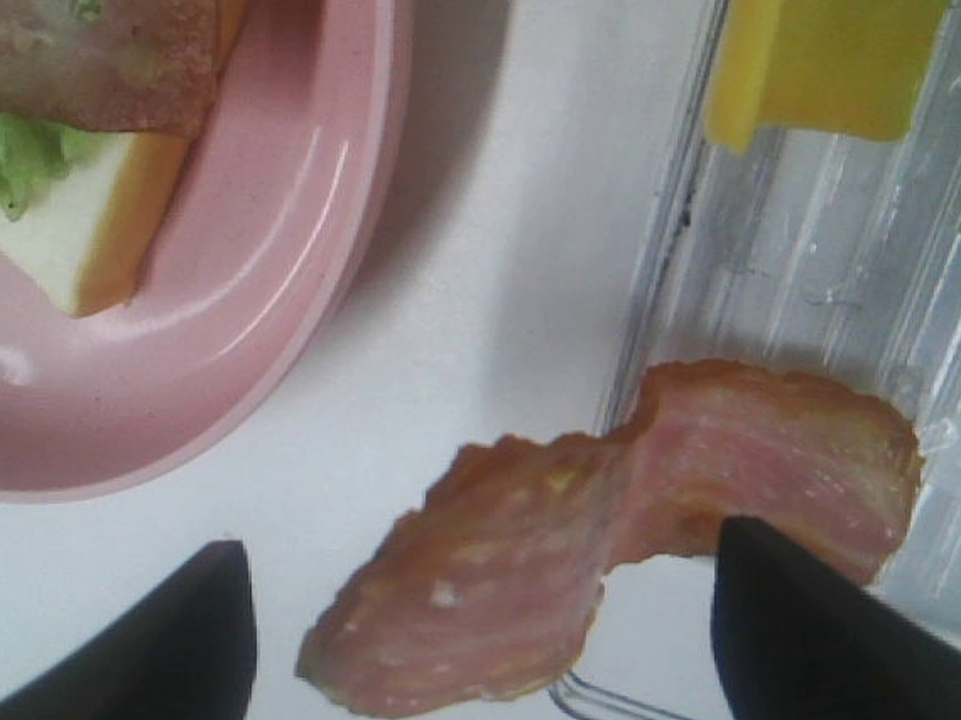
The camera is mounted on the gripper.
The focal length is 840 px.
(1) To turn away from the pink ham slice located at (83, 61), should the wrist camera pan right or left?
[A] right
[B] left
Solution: A
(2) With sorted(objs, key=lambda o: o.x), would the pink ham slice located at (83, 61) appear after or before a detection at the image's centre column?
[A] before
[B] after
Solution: A
